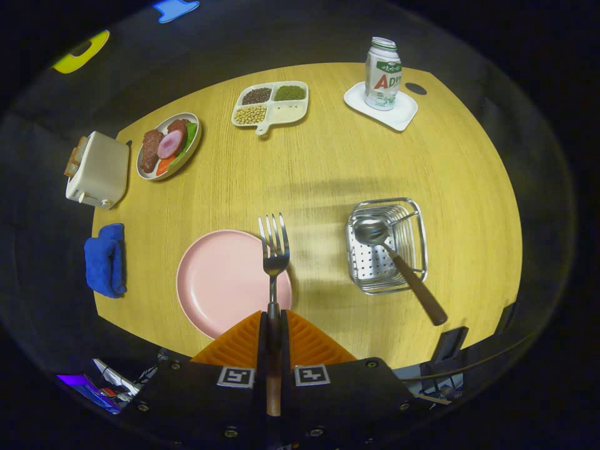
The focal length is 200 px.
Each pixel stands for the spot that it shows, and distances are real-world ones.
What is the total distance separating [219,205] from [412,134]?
0.390m

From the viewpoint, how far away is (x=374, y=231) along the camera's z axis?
0.857 ft

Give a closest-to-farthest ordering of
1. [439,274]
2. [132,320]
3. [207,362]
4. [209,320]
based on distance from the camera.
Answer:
[207,362]
[439,274]
[209,320]
[132,320]

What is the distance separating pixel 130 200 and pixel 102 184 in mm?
104

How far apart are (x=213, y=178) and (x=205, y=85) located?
435mm

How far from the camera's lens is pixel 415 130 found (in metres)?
0.304

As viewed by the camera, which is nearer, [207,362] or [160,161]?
[207,362]

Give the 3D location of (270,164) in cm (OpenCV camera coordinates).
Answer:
(-5.0, -12.3, 34.3)

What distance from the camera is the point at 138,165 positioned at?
14.63 inches

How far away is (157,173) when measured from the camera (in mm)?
366

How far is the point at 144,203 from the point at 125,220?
9.2cm

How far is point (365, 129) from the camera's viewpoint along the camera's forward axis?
32.3cm

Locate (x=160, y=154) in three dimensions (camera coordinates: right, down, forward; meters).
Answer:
(-0.311, -0.193, 0.365)

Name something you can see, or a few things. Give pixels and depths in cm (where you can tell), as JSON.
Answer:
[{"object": "wire cutlery holder", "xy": [364, 265]}, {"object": "fork", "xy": [274, 259], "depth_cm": 15.1}, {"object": "pink plate", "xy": [220, 281], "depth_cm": 30.0}]

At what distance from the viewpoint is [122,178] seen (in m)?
0.370

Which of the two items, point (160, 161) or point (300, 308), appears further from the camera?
point (160, 161)

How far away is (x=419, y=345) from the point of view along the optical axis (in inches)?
8.94

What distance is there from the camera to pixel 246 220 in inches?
12.84
